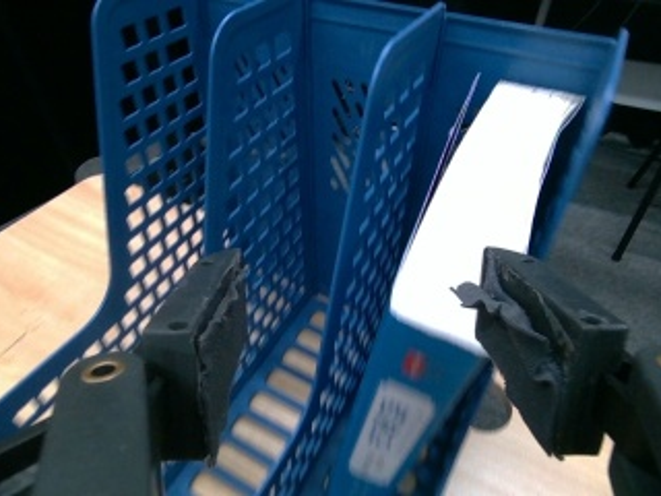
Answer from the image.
How far back from the lens is point (370, 34)? Report lengths in inches.
10.1
How far back from the lens is point (222, 77)? Report lengths in inches.
8.7
How far back from the lens is point (631, 238)? Report lengths in inches.
55.9
How far back from the lens is point (23, 242)? Report lengths in inches.
19.8
How far back from the lens is point (426, 168)? Report lengths in inches.
11.3
How far back from the lens is point (9, 67)? Report lengths in inches.
46.6
please estimate depth for point (261, 158)
Report lengths in inches.
10.9
